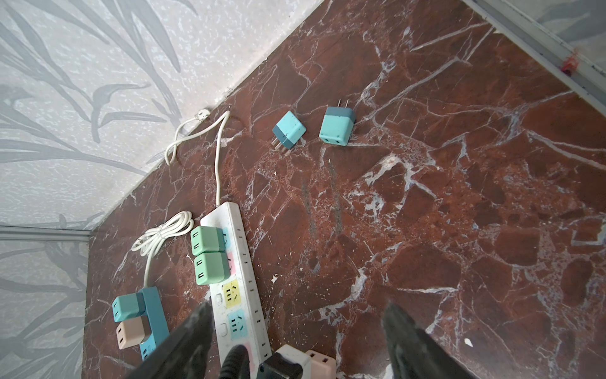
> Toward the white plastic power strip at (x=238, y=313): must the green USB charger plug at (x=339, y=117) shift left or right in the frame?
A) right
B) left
B) left
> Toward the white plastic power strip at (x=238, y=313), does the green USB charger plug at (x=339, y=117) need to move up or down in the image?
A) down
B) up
A) down
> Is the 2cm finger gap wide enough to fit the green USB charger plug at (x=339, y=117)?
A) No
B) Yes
A) No
